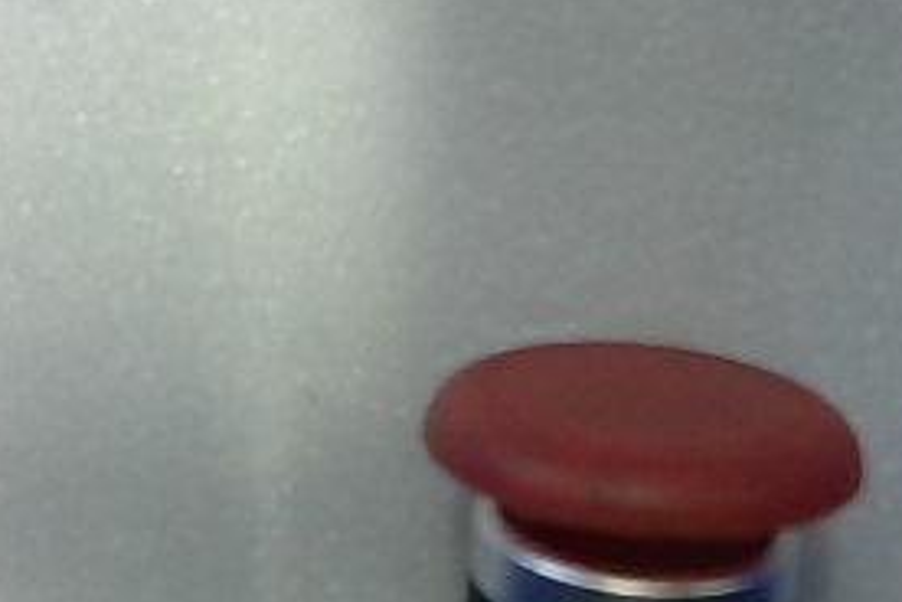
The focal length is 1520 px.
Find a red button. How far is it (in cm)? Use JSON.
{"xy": [638, 446], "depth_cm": 12.5}
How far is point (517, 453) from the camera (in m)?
0.126
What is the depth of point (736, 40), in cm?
15.0
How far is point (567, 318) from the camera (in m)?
0.153
